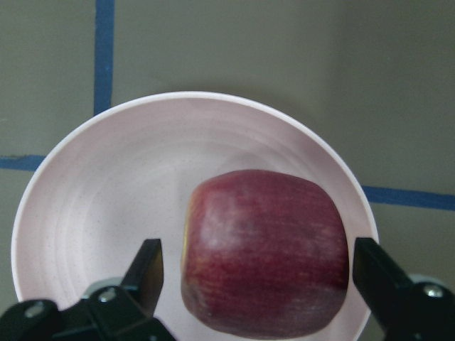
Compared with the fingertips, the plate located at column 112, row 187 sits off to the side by three inches left.
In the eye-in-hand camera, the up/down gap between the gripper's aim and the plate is one inch up.
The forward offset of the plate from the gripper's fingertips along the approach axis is one inch.
